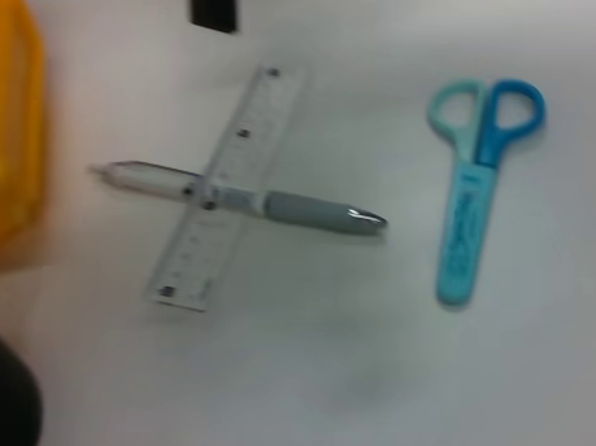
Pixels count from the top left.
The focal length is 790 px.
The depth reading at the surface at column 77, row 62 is 44.7 centimetres.
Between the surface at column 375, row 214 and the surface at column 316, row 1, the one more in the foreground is the surface at column 375, row 214.
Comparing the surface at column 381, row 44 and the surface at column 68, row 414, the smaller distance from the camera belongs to the surface at column 68, row 414.
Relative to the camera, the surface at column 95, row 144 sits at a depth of 40.9 centimetres.
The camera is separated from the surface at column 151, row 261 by 36.2 centimetres.
